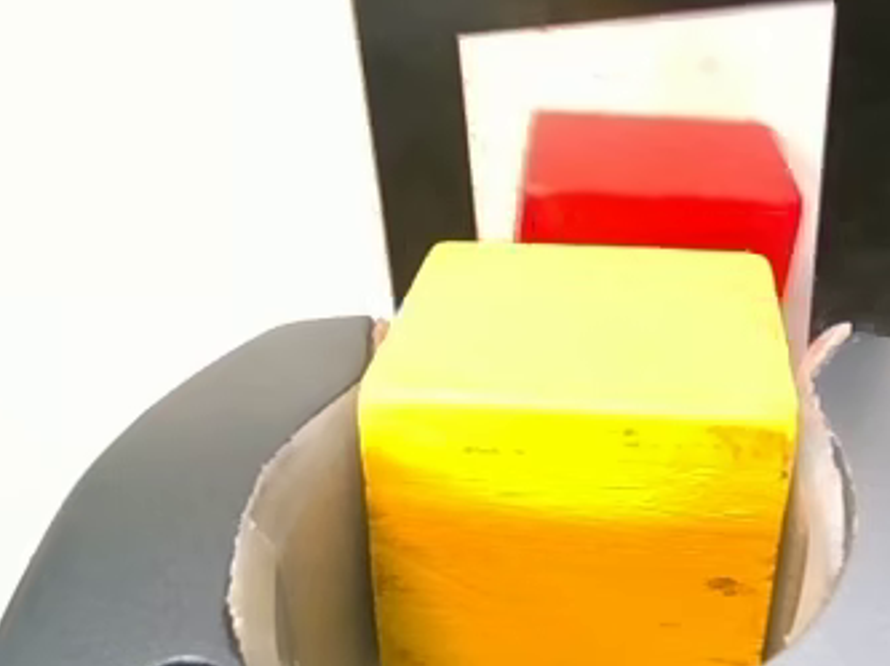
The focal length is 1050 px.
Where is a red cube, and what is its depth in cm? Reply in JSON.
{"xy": [608, 177], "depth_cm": 15.6}
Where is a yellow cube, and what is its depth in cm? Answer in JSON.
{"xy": [578, 410], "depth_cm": 9.2}
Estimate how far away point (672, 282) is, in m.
0.113
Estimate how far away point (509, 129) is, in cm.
18.7
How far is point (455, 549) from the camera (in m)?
0.101
